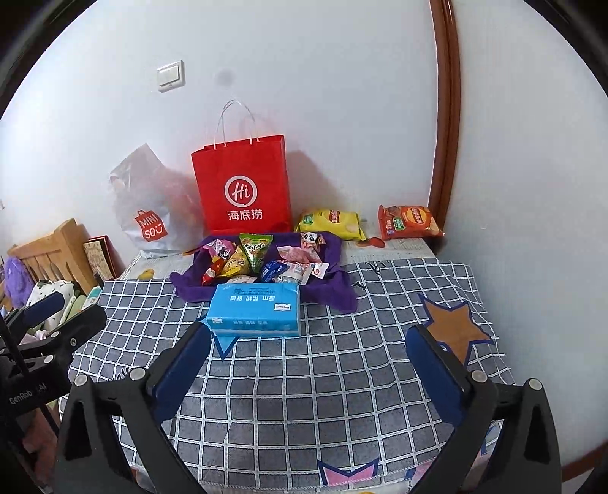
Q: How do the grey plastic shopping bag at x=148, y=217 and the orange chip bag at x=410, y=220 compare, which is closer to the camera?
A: the grey plastic shopping bag
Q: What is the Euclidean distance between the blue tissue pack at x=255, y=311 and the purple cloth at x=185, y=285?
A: 19.3 centimetres
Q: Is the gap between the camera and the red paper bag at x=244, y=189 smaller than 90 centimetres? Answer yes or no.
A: yes
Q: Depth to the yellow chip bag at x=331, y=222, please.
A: 63.2 centimetres
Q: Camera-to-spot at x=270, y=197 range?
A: 55.2 centimetres
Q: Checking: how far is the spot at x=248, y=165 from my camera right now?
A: 50.3 centimetres
